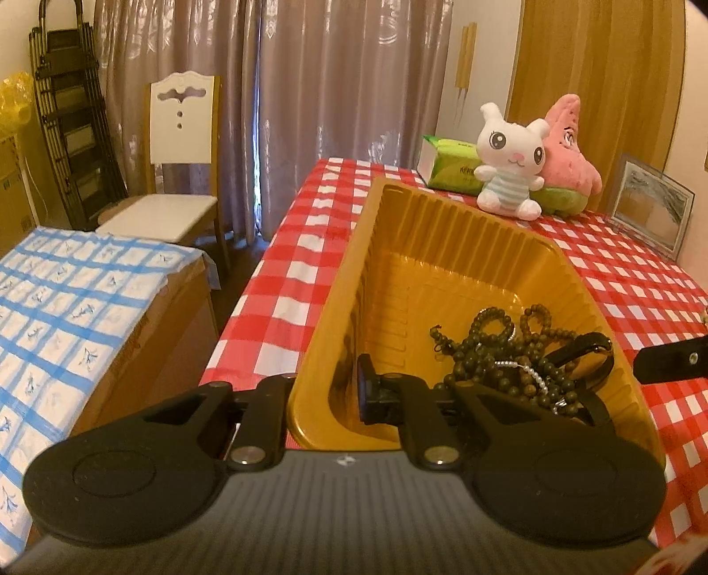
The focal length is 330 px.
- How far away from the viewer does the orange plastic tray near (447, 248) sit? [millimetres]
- 324 millimetres from the camera.
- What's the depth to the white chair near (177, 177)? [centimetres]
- I'd estimate 152.7 centimetres.
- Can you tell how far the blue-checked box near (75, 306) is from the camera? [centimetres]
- Depth: 60.4 centimetres.
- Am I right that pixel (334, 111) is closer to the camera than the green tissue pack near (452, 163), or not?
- no
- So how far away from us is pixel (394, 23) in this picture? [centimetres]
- It's roughly 108.3 centimetres from the lens.
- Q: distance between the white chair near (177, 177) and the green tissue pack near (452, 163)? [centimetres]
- Straight line: 150.6 centimetres.
